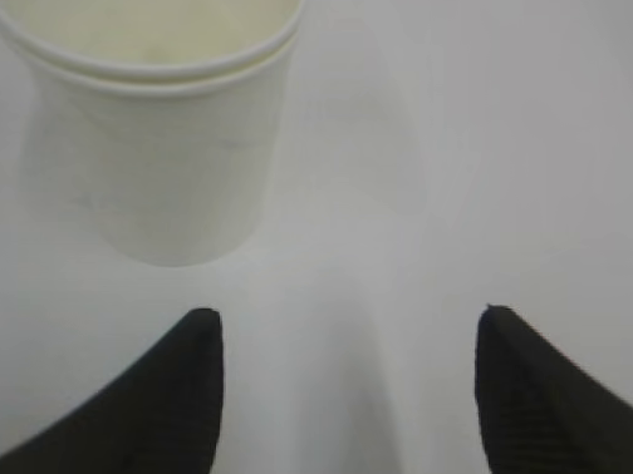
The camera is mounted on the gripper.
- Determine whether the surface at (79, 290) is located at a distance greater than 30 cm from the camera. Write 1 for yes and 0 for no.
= 0
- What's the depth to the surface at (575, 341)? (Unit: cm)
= 19
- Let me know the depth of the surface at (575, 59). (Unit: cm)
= 28
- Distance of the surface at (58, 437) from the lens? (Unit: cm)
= 8
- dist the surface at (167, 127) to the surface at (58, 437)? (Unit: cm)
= 8
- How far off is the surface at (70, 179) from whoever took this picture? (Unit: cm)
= 21
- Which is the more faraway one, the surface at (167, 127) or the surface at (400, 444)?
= surface at (400, 444)
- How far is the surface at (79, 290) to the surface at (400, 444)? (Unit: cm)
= 10
